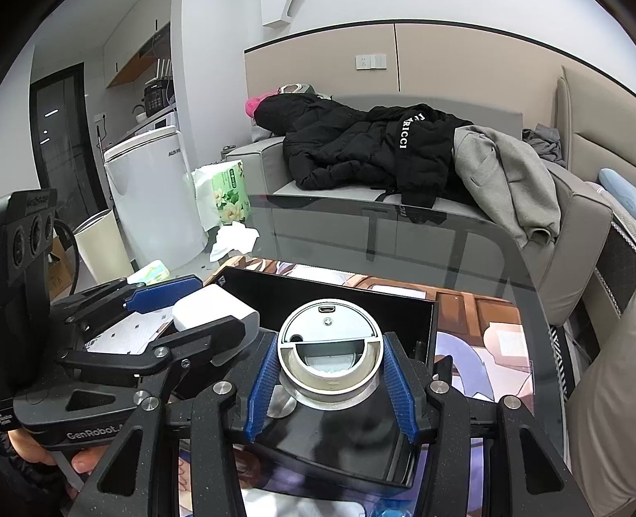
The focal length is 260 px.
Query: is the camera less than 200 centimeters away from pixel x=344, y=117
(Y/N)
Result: Y.
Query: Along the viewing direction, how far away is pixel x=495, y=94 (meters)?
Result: ~0.845 meters.
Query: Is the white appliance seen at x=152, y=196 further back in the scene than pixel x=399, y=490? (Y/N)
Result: Y.
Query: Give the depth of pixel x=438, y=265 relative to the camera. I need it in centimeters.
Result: ~31.3 centimeters.
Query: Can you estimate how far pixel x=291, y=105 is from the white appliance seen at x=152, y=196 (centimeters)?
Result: ~88.7 centimeters.
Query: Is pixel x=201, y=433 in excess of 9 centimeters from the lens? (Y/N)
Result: N.
